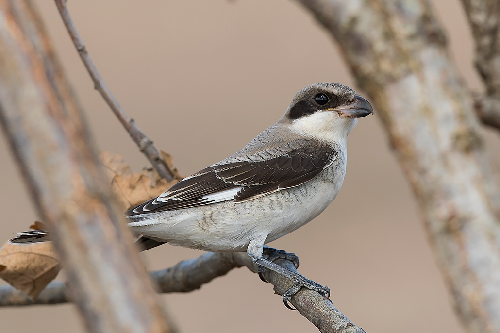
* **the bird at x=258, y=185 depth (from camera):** 368 millimetres
